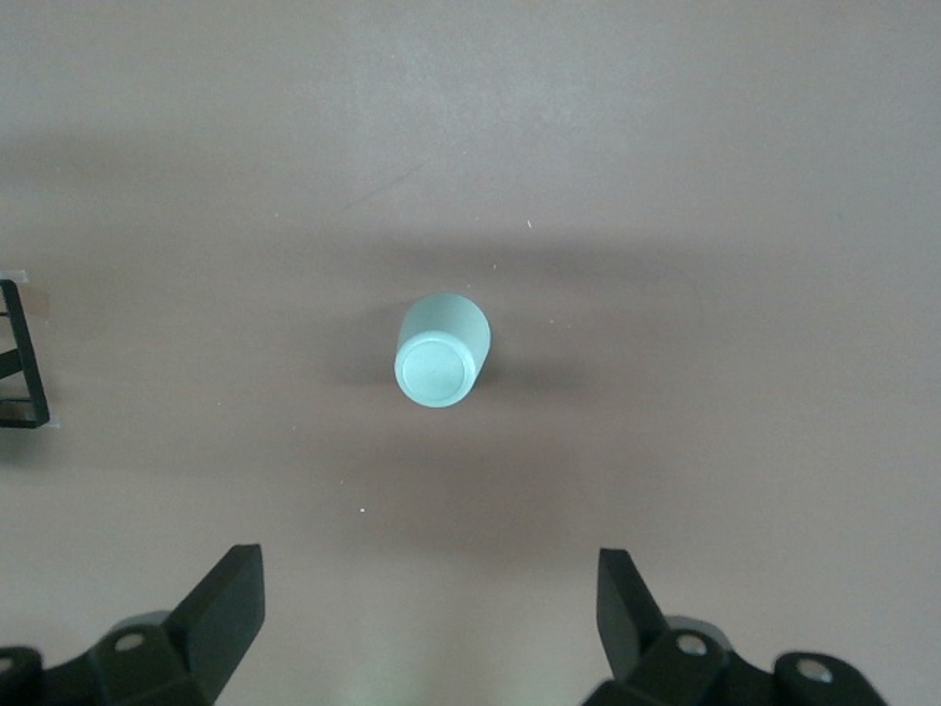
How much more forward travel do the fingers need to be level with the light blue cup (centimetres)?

Approx. 23.8 cm

